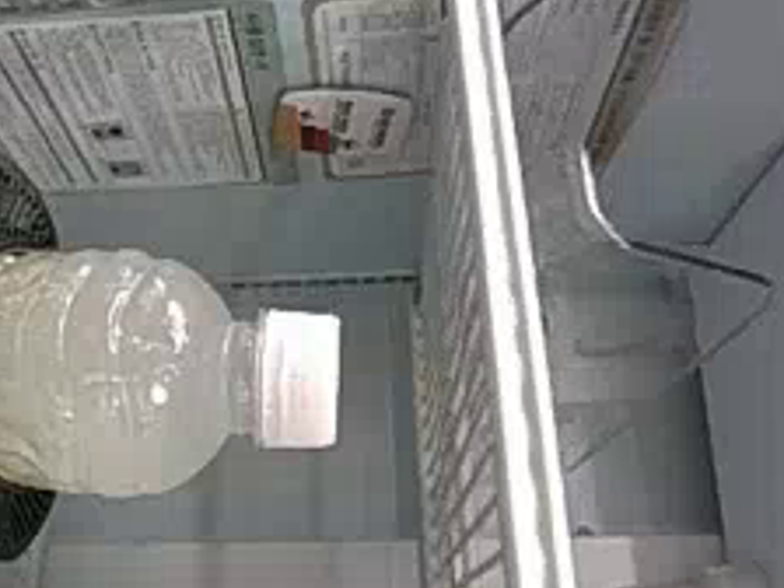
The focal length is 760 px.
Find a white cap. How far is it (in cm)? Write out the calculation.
Location: (295, 337)
Opposite edges: (297, 313), (297, 446)
Apparent size = 446 - 313 = 133 px
Actual size ≈ 2.9 cm
Depth = focal length × actual size / apparent size = 760 × 2.9 / 133 = 16.6 cm
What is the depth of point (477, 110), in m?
0.23
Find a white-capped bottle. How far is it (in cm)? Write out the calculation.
Location: (71, 362)
Opposite edges: (1, 260), (1, 474)
Apparent size = 474 - 260 = 214 px
Actual size ≈ 4.2 cm
Depth = focal length × actual size / apparent size = 760 × 4.2 / 214 = 14.9 cm
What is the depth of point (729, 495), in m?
0.48
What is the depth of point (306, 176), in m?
0.45
